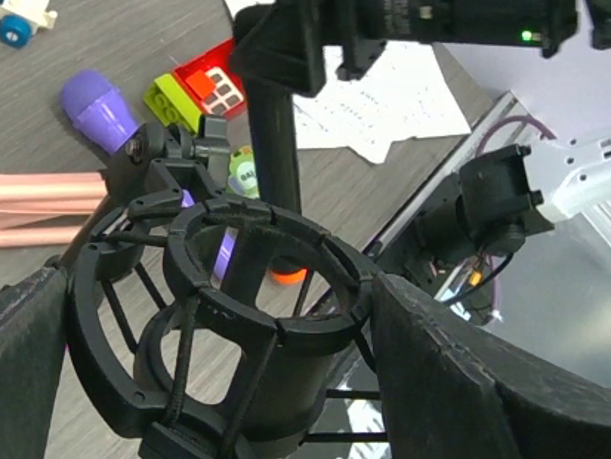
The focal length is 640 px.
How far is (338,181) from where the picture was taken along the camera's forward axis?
0.677 metres

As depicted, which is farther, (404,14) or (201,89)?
(201,89)

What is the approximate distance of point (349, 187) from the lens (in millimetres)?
682

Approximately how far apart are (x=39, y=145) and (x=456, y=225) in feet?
1.327

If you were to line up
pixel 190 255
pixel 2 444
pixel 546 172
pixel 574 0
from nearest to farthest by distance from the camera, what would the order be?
pixel 2 444 < pixel 190 255 < pixel 574 0 < pixel 546 172

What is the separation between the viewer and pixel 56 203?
45.8 cm

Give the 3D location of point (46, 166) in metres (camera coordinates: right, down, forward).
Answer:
(-0.214, -0.052, 0.505)

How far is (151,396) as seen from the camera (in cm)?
12.1

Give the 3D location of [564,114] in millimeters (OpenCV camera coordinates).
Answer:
(338, -153, 884)

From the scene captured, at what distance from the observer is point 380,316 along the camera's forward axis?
0.431 feet

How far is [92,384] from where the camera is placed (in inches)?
3.37

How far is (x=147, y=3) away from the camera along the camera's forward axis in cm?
62.4

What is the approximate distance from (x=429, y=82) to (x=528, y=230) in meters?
0.285

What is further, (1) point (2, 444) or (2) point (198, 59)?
(2) point (198, 59)

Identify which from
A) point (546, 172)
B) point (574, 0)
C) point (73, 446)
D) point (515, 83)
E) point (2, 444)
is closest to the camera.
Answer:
point (2, 444)

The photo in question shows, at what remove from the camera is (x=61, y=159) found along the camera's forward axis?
514 millimetres

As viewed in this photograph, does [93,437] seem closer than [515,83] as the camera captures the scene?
Yes

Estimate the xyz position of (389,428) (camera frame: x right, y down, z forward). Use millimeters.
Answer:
(7, 18, 61)

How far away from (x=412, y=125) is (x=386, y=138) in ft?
0.166

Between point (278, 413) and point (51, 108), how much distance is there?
471mm

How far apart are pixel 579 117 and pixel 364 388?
88.4cm

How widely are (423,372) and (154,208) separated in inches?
3.74

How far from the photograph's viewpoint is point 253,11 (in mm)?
433
